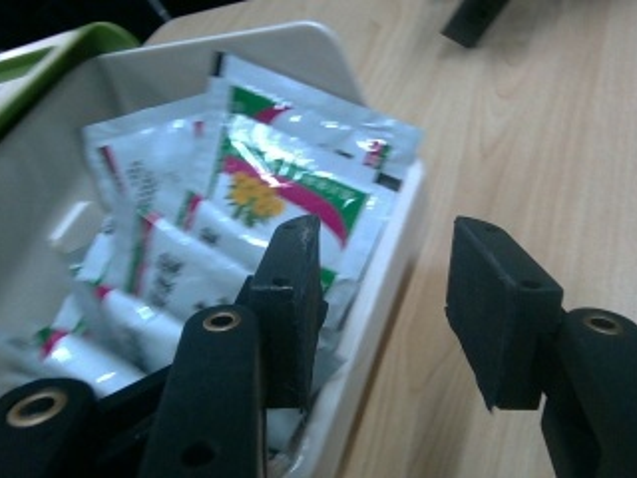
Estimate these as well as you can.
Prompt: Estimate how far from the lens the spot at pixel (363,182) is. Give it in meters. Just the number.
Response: 0.163

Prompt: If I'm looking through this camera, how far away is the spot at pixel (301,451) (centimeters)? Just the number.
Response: 11.8

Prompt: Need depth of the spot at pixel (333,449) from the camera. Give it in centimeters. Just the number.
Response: 12.8

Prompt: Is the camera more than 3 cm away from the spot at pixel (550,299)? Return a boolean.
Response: true

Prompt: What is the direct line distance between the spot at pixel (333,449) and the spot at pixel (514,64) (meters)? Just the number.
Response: 0.240

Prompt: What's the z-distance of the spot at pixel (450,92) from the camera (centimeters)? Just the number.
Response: 26.3

